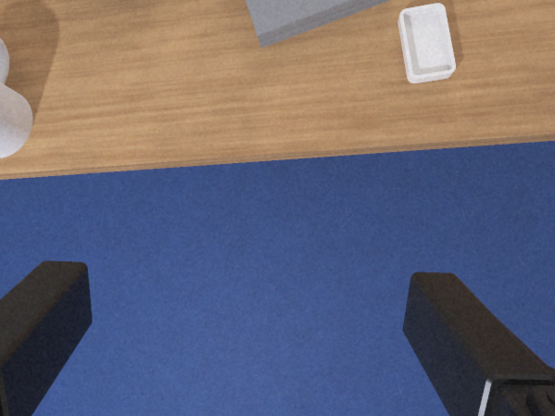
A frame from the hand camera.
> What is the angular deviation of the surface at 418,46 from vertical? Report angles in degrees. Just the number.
90
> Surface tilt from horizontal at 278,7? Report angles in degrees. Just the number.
0
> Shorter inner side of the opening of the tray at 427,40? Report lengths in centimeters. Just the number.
3
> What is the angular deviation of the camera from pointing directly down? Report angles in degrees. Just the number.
9
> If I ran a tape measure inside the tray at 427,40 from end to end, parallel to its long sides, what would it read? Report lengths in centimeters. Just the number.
6
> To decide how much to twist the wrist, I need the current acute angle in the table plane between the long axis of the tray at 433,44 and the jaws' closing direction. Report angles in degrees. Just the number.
82
